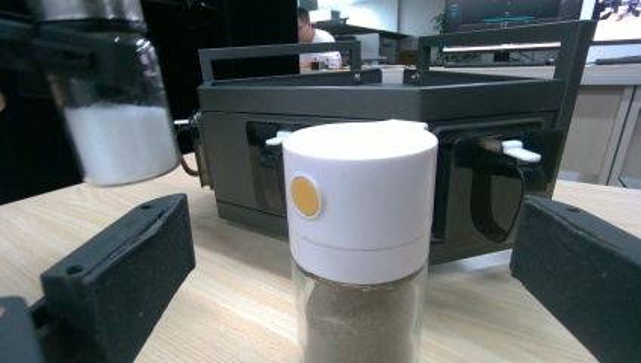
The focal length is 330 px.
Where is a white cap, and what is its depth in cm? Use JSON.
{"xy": [359, 164], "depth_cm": 11.2}
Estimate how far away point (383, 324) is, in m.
0.138
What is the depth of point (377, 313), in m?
0.136
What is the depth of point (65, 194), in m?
0.503
